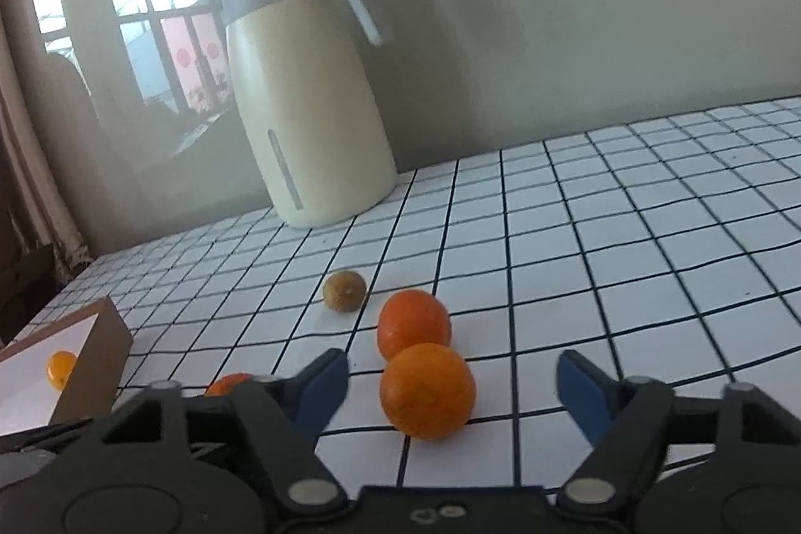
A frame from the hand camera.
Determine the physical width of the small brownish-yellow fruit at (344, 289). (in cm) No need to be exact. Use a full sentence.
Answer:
To grasp the small brownish-yellow fruit at (344, 289), the gripper must open about 3 centimeters.
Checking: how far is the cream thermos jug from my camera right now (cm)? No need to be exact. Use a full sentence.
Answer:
The camera sees the cream thermos jug at a depth of 38 centimeters.
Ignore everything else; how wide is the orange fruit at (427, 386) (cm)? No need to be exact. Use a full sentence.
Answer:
The orange fruit at (427, 386) is roughly 4 centimeters across.
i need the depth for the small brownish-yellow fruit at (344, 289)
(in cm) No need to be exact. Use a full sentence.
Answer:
From where the picture was taken, the small brownish-yellow fruit at (344, 289) is about 28 centimeters away.
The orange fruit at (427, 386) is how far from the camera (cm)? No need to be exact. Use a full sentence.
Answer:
From where the picture was taken, the orange fruit at (427, 386) is about 17 centimeters away.
